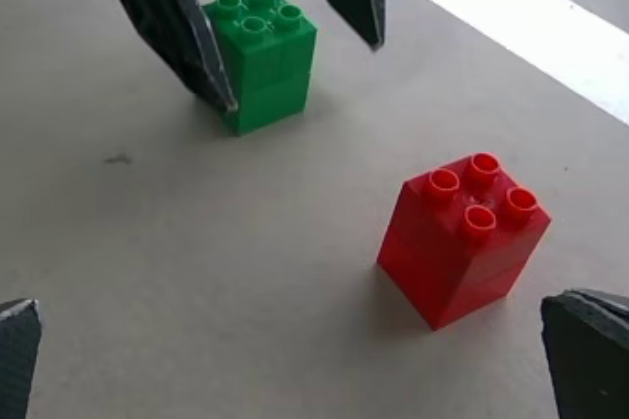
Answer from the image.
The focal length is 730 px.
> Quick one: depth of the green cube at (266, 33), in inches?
It's about 9.5 inches away.
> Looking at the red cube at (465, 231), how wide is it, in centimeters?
I'd say 4.6 centimeters.
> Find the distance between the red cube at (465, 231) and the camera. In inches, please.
The red cube at (465, 231) sits about 7.3 inches away.
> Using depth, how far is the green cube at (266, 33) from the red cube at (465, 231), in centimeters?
Around 10.0 centimeters.
